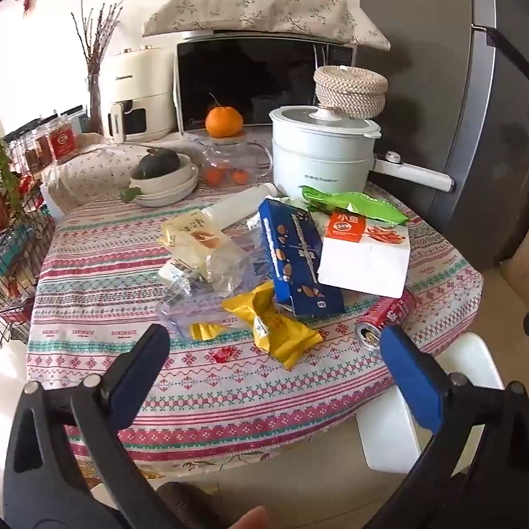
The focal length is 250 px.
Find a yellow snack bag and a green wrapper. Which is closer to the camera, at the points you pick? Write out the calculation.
Yellow snack bag: at (285, 338), depth ≈ 27.5 cm
Green wrapper: at (356, 202), depth ≈ 34.9 cm
Comparison: 27.5 < 34.9
Answer: yellow snack bag
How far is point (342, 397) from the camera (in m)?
0.247
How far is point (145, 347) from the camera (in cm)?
8.4
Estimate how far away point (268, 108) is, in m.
0.560
